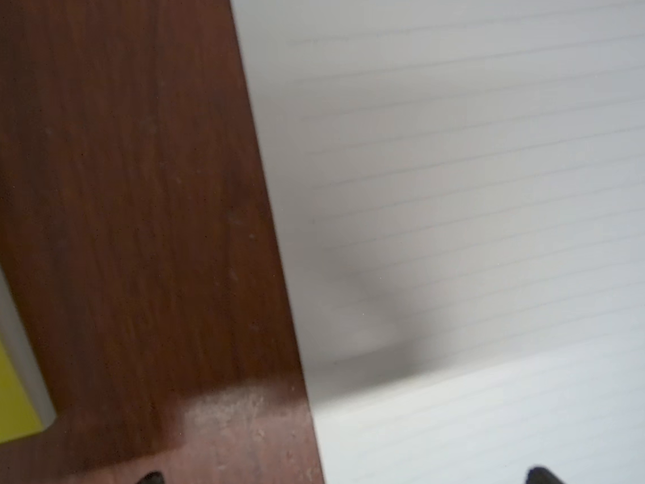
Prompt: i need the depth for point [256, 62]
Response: The camera is 8.7 cm from point [256, 62].

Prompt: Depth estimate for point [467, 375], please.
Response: Its depth is about 11.6 cm.

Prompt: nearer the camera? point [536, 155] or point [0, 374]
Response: The nearer one is point [0, 374].

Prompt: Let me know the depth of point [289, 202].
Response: The camera is 9.6 cm from point [289, 202].

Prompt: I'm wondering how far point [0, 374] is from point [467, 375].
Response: Approximately 11.9 cm.

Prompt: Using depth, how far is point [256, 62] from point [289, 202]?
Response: Roughly 3.0 cm.

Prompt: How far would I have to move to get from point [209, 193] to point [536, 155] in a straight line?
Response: The distance is about 9.0 cm.

